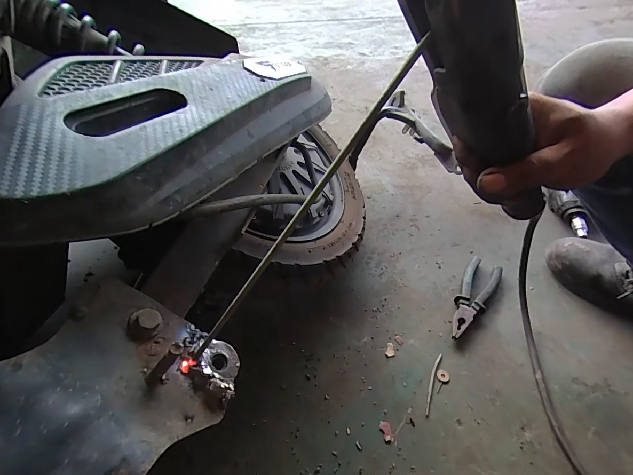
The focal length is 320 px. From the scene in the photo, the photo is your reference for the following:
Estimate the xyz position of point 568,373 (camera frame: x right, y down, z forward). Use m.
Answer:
(0.374, 0.202, 0.469)

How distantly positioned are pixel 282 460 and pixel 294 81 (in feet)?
1.55

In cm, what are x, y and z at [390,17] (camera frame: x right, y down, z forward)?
(35.9, -106.2, 152.1)

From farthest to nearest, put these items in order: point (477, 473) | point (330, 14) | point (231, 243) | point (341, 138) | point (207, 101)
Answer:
point (330, 14)
point (341, 138)
point (477, 473)
point (231, 243)
point (207, 101)

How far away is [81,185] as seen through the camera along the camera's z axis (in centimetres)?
16.9

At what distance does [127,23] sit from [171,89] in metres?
0.43

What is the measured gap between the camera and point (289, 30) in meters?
1.49

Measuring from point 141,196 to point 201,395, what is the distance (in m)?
0.14

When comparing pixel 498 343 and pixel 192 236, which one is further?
pixel 498 343

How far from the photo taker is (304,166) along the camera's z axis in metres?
0.54

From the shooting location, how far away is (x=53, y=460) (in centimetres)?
14.5

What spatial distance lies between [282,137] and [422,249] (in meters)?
0.40

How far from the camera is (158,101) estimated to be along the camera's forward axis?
259mm

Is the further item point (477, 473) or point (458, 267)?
point (458, 267)

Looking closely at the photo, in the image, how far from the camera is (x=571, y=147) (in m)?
0.21

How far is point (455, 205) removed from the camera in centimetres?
70.0

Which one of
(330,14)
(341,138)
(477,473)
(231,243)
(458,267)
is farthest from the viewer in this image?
(330,14)

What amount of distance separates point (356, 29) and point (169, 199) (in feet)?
5.32

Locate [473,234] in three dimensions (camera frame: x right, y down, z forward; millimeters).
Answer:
(321, -6, 645)

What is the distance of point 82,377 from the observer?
17.8 cm

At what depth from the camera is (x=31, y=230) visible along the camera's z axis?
0.16m

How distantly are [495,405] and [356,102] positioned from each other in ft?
2.92

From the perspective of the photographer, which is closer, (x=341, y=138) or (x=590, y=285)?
(x=590, y=285)
